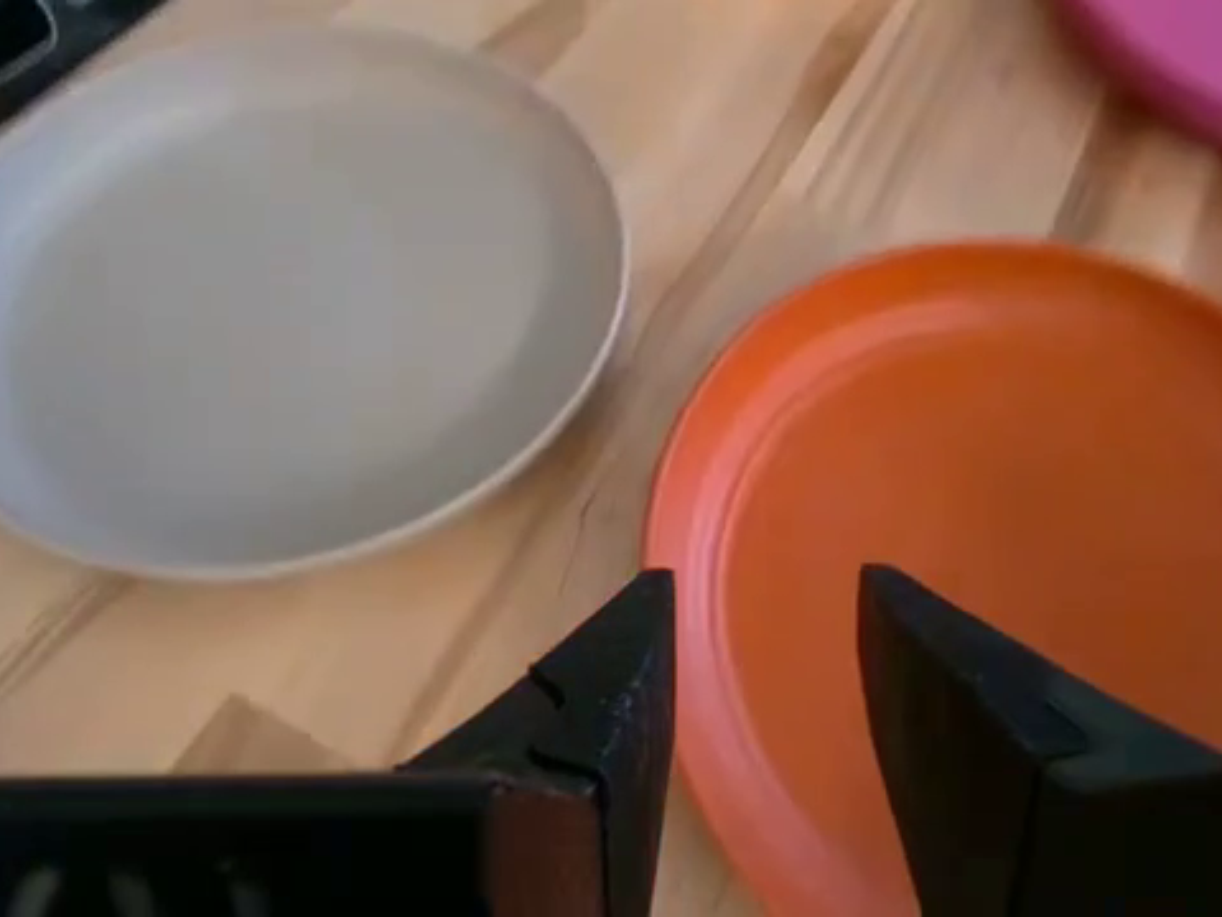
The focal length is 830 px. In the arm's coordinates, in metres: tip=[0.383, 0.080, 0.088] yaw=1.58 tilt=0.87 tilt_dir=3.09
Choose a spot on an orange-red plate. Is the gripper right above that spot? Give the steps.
Orange-red plate: at (996, 419)
Going straight down, the gripper lands at: (704, 744)
Offset right in the picture: about 0.083 m
Offset up in the picture: about 0.088 m
Picture right, in the arm's axes = (cos(yaw), sin(yaw)) = (cos(1.58), sin(1.58)) = (-0.009, 1.000)
Picture up, in the arm's axes = (-sin(yaw), cos(yaw)) = (-1.000, -0.009)
Move = offset right * picture right + offset up * picture up = 0.083 * (-0.009, 1.000) + 0.088 * (-1.000, -0.009) = (-0.089, 0.082) m
New position = tip + move = (0.383, 0.080) + (-0.089, 0.082) = (0.294, 0.162) m
Length of the move = sqrt((-0.089)^2 + 0.082^2) = 0.121 m
Lined up (within 0.02 m)? 0.121 >= 0.02, so no
